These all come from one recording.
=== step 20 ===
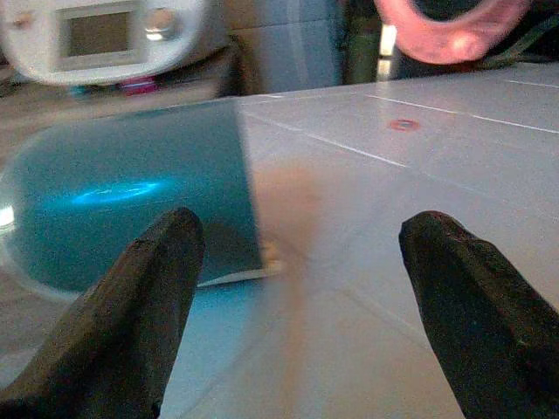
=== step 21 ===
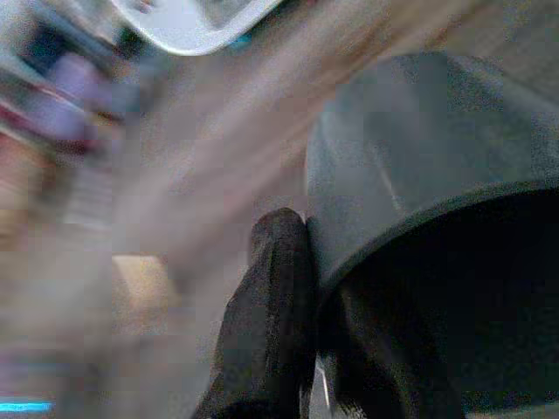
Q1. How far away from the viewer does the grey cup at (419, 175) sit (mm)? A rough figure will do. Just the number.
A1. 56

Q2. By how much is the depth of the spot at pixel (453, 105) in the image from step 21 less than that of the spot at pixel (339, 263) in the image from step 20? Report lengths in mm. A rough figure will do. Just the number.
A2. 110

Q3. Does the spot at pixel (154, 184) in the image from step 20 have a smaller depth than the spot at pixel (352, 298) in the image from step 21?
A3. nope

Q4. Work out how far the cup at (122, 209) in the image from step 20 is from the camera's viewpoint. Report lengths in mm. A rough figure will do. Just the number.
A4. 118

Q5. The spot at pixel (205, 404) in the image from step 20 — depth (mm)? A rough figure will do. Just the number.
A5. 124

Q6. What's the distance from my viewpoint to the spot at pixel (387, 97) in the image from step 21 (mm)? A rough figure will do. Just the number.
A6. 76

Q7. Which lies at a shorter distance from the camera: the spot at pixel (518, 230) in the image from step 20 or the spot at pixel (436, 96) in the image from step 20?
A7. spot at pixel (518, 230) in the image from step 20

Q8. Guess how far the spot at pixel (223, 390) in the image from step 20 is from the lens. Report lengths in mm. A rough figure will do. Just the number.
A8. 127

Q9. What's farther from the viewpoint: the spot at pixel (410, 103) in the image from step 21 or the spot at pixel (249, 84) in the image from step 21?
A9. spot at pixel (249, 84) in the image from step 21

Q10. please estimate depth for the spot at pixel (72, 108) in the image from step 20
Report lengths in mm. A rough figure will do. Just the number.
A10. 423

